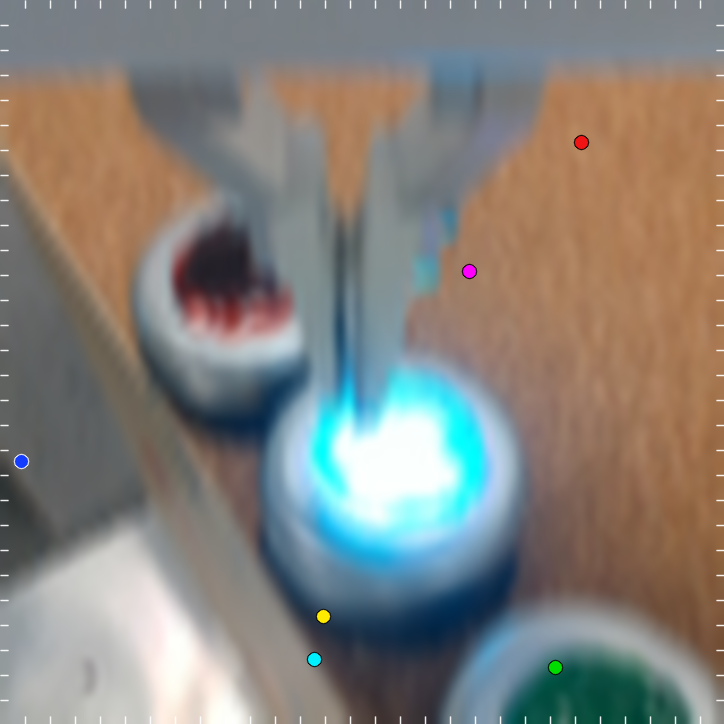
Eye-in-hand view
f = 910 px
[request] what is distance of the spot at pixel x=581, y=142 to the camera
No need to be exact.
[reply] 34 centimetres
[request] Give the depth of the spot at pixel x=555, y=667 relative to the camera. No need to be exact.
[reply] 19 centimetres
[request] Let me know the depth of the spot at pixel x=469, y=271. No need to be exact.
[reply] 31 centimetres
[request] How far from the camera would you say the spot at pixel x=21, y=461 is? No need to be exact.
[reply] 131 centimetres
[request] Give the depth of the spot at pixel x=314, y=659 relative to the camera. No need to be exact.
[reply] 24 centimetres
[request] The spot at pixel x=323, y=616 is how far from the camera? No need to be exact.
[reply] 23 centimetres
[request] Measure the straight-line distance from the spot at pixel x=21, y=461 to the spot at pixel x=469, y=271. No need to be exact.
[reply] 115 centimetres
